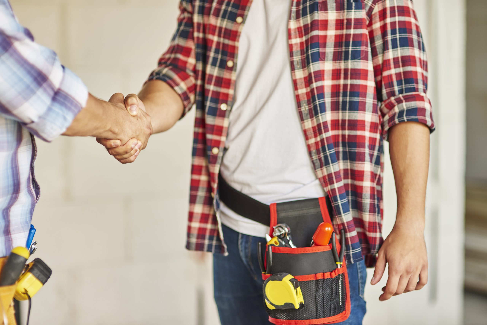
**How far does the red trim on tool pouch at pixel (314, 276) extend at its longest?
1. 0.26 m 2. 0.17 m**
2. 0.17 m

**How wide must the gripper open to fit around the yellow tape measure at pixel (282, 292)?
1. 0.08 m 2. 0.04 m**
1. 0.08 m

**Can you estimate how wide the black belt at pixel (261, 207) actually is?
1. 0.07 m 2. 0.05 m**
2. 0.05 m

